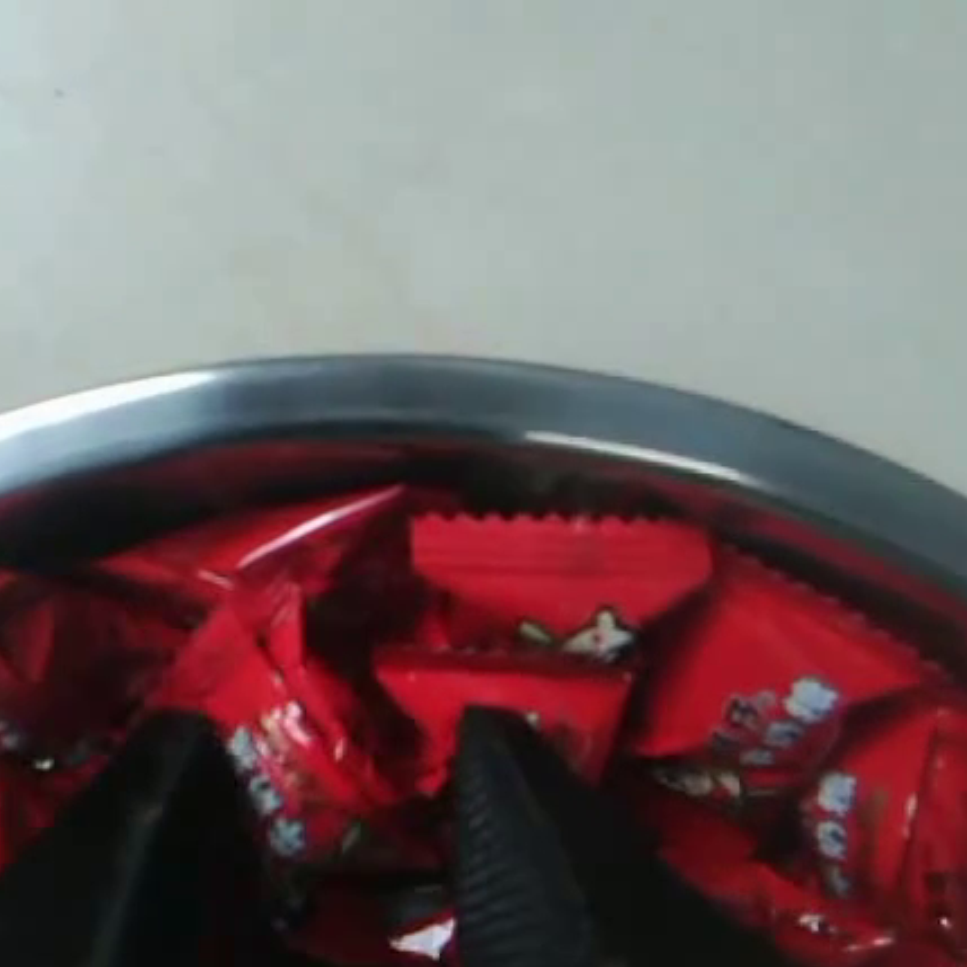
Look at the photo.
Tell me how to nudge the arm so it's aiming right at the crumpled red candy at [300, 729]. Left 3 mm and up 12 mm
